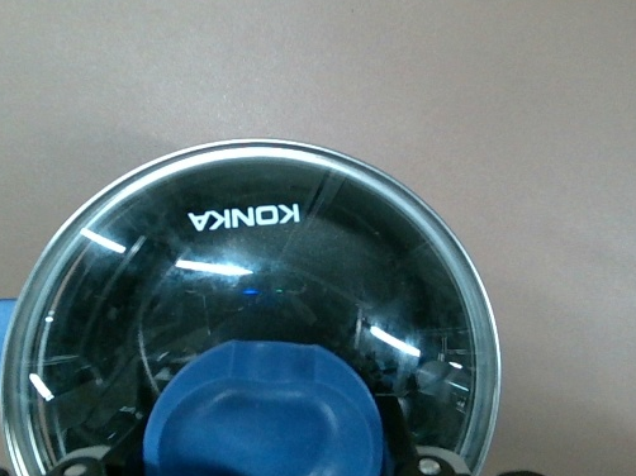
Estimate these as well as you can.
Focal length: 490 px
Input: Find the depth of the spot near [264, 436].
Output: 11.7 cm
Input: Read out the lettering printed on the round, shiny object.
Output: KONKA, in white letters
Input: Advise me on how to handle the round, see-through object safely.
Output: Hold it gently but securely and set it down softly, as it looks like glass and could crack or slip.
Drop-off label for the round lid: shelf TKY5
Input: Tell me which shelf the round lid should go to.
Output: Shelf TKY5
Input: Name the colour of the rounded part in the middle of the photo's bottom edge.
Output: The rounded part is blue.
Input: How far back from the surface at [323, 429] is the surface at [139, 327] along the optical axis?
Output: 4.9 cm
